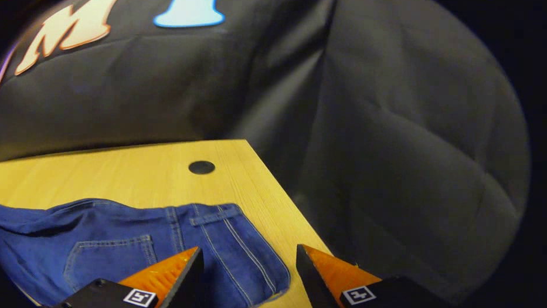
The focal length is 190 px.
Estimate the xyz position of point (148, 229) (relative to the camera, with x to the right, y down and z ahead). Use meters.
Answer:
(-0.147, 0.100, 0.170)

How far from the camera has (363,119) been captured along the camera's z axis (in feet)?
1.77

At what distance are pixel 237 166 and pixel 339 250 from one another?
59.7cm

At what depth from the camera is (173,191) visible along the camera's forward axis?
11.34 inches

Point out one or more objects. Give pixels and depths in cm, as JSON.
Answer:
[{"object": "waist", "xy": [228, 247], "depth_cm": 17.5}]

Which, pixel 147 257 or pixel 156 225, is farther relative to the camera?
pixel 156 225

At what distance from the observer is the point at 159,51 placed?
316 millimetres

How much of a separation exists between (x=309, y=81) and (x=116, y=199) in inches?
25.47

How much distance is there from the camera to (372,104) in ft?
1.67

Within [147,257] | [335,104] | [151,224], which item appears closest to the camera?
[147,257]

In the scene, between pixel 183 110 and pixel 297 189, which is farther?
pixel 297 189

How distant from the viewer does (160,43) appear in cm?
30.6

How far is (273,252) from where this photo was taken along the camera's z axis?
18.6 centimetres

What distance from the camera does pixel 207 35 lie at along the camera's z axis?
354 mm

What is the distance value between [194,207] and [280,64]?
0.50 metres

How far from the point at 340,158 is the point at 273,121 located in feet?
0.89

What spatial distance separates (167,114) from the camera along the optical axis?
0.41 metres

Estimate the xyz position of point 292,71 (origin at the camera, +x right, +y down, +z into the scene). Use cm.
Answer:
(6.6, -30.0, 54.6)
